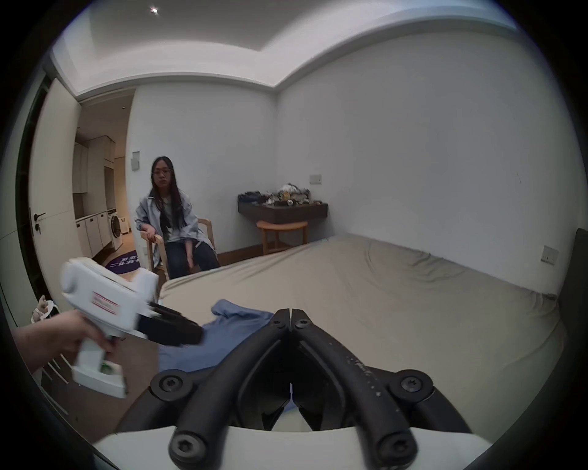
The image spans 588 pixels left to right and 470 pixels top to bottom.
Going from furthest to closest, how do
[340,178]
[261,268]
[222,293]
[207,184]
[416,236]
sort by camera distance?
[207,184], [340,178], [416,236], [261,268], [222,293]

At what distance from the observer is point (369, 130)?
1.16 m

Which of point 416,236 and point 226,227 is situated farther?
point 226,227

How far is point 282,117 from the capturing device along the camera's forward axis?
201.6 cm

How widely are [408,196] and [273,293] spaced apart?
3.590 feet

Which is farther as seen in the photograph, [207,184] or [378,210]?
[207,184]

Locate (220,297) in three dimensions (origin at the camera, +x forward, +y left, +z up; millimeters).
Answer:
(644, 303, -257)

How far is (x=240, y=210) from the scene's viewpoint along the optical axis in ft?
6.76

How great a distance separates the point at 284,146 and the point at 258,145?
35.5 centimetres

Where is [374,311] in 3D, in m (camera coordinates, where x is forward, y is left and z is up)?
(0.554, -0.293, -0.280)

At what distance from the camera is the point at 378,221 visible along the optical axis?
128.3 cm

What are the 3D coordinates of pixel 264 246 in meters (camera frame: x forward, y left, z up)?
(1.390, 0.237, -0.087)

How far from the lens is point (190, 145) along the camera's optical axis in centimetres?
159.1

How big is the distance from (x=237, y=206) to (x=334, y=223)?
1.22 meters

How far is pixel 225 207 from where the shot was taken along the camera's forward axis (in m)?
2.02

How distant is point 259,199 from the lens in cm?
182.0

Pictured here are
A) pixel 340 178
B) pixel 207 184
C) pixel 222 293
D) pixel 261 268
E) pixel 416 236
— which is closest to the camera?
pixel 222 293

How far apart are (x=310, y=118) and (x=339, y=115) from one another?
1.356 ft

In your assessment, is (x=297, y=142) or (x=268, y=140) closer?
(x=297, y=142)

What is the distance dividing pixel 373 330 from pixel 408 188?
1.02 metres

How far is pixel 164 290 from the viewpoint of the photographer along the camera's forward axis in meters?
0.64

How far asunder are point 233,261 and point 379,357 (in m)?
2.02

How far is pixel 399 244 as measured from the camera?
1.17m
